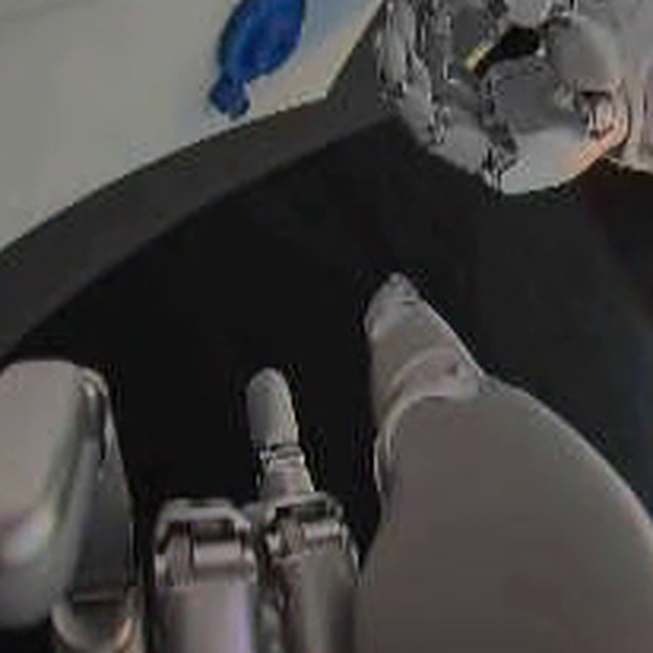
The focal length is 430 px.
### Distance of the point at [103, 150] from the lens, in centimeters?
22.5cm

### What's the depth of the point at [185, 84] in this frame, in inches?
9.6in

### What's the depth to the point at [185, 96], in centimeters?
25.3cm

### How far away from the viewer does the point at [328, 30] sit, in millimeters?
327mm

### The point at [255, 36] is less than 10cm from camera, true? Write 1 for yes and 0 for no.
0

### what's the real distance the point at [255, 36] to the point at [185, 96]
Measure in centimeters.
5.0cm

